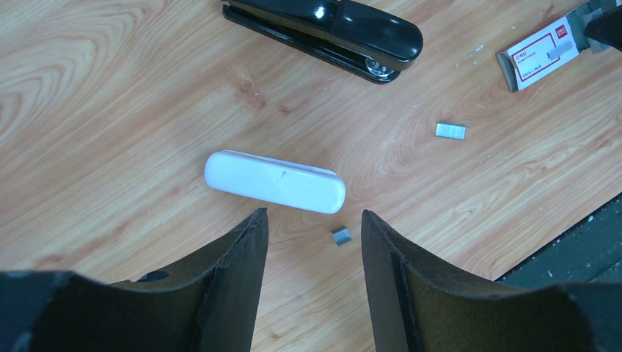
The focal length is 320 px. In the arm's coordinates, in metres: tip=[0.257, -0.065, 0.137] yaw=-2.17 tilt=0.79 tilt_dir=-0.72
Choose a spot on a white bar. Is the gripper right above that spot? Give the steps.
White bar: pixel (277, 181)
Going straight down, the gripper lands at: (301, 191)
Error right in the image ~ -0.017 m
Error up in the image ~ 0.007 m
Image right, in the arm's axes = (cos(yaw), sin(yaw)) = (cos(-2.17), sin(-2.17)) = (-0.564, -0.826)
Image up, in the arm's axes = (-sin(yaw), cos(yaw)) = (0.826, -0.564)
Move = error right * image right + error up * image up = -0.017 * (-0.564, -0.826) + 0.007 * (0.826, -0.564) = (0.015, 0.010) m
Goal = tip + move = (0.257, -0.065) + (0.015, 0.010) = (0.272, -0.055) m
Length of the move = sqrt(0.015**2 + 0.010**2) = 0.018 m
Lined up (within 0.02 m)? 0.018 < 0.02, so yes
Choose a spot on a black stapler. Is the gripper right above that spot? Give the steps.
Black stapler: pixel (342, 31)
Going straight down, the gripper lands at: (301, 191)
Error right in the image ~ 0.026 m
Error up in the image ~ 0.109 m
Image right, in the arm's axes = (cos(yaw), sin(yaw)) = (cos(-2.17), sin(-2.17)) = (-0.564, -0.826)
Image up, in the arm's axes = (-sin(yaw), cos(yaw)) = (0.826, -0.564)
Move = error right * image right + error up * image up = 0.026 * (-0.564, -0.826) + 0.109 * (0.826, -0.564) = (0.075, -0.083) m
Goal = tip + move = (0.257, -0.065) + (0.075, -0.083) = (0.332, -0.148) m
Length of the move = sqrt(0.075**2 + (-0.083)**2) = 0.112 m
Lined up (within 0.02 m)? 0.112 >= 0.02, so no
